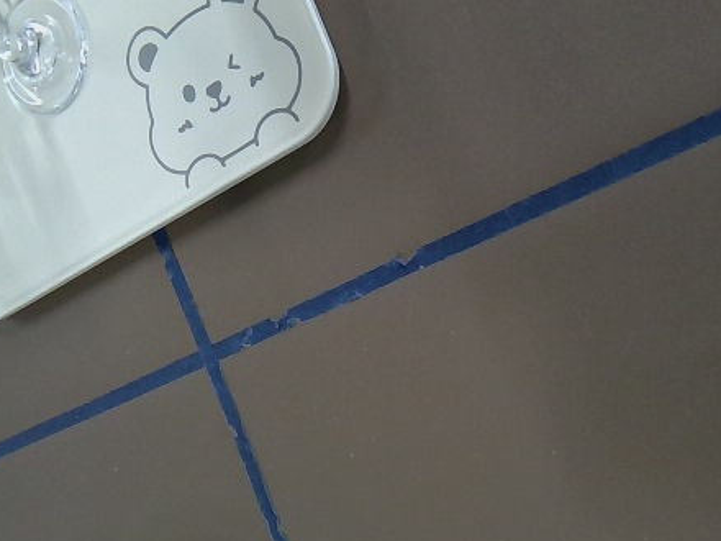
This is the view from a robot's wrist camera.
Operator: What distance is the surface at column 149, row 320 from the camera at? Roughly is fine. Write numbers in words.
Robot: Forty-four centimetres.
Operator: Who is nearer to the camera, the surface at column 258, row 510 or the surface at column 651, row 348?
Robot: The surface at column 651, row 348.
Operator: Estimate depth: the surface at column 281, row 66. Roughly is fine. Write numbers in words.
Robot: Thirty-eight centimetres.
